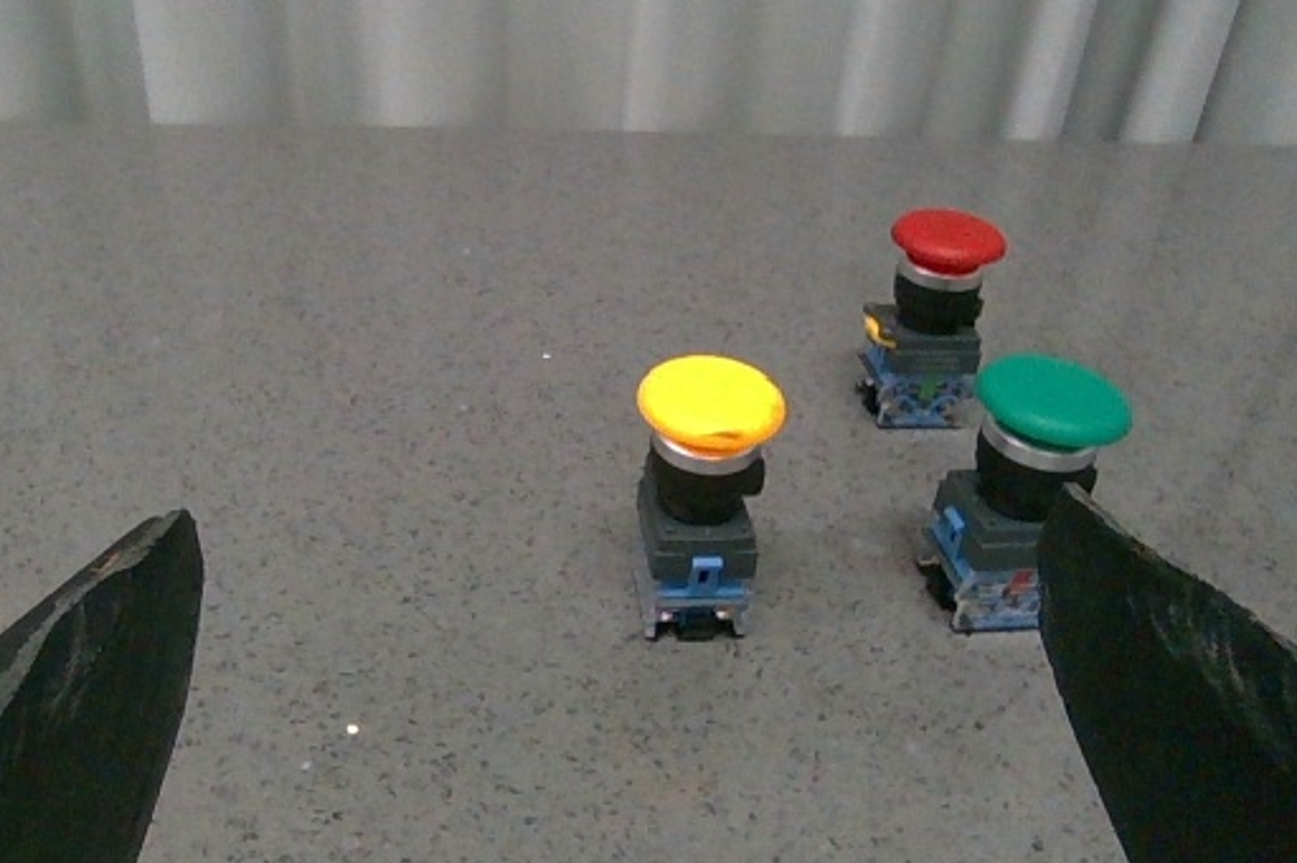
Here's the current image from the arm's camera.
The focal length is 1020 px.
the yellow button near (717,407) observed depth ... 26.6 centimeters
the yellow button near (717,407) measured width ... 3.9 centimeters
